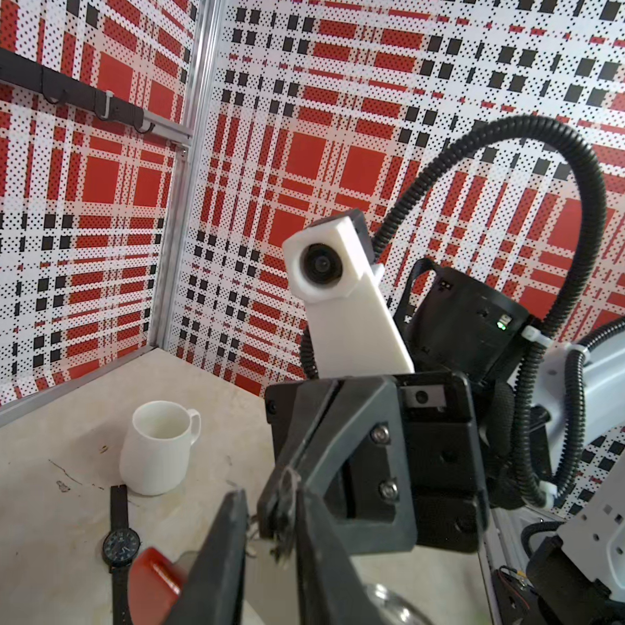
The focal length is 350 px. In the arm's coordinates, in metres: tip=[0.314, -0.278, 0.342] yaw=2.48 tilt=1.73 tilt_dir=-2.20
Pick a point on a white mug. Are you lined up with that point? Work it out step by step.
White mug: at (150, 452)
Going straight down, the gripper lands at: (258, 547)
Error right in the image ≈ -0.097 m
Error up in the image ≈ 0.311 m
Image right, in the arm's axes = (cos(yaw), sin(yaw)) = (cos(2.48), sin(2.48)) = (-0.789, 0.614)
Image up, in the arm's axes = (-sin(yaw), cos(yaw)) = (-0.614, -0.789)
Move = error right · image right + error up · image up = -0.097 · (-0.789, 0.614) + 0.311 · (-0.614, -0.789) = (-0.114, -0.305) m
Target = tip + move = (0.314, -0.278) + (-0.114, -0.305) = (0.200, -0.583) m
Length of the move = √((-0.114)² + (-0.305)²) = 0.326 m
Lined up (within 0.02 m)? 0.326 ≥ 0.02, so no
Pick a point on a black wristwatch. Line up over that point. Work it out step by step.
Black wristwatch: at (122, 543)
Going straight down, the gripper lands at: (258, 547)
Error right in the image ≈ -0.100 m
Error up in the image ≈ 0.240 m
Image right, in the arm's axes = (cos(yaw), sin(yaw)) = (cos(2.48), sin(2.48)) = (-0.789, 0.614)
Image up, in the arm's axes = (-sin(yaw), cos(yaw)) = (-0.614, -0.789)
Move = error right · image right + error up · image up = -0.100 · (-0.789, 0.614) + 0.240 · (-0.614, -0.789) = (-0.068, -0.251) m
Target = tip + move = (0.314, -0.278) + (-0.068, -0.251) = (0.246, -0.529) m
Length of the move = √((-0.068)² + (-0.251)²) = 0.260 m
Lined up before the move (within 0.02 m)? 0.260 ≥ 0.02, so no
